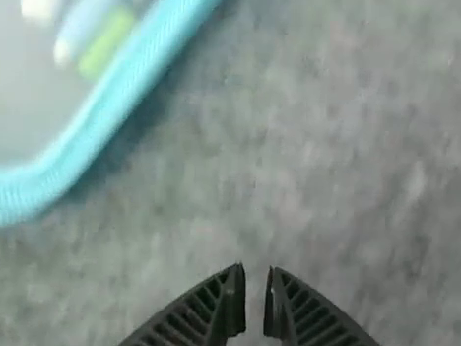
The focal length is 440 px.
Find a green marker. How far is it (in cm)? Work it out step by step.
Location: (115, 30)
Edge pixels: (83, 77), (129, 9)
Size in pixels = sqrt((129 - 83)^2 + (77 - 9)^2) = 82 px
Real size ≈ 3.0 cm
Distance = focal length * real size / size in pixels = 440 * 3.0 / 82 = 16.1 cm
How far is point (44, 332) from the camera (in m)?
0.133
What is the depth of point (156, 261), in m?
0.143
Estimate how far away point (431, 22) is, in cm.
18.3
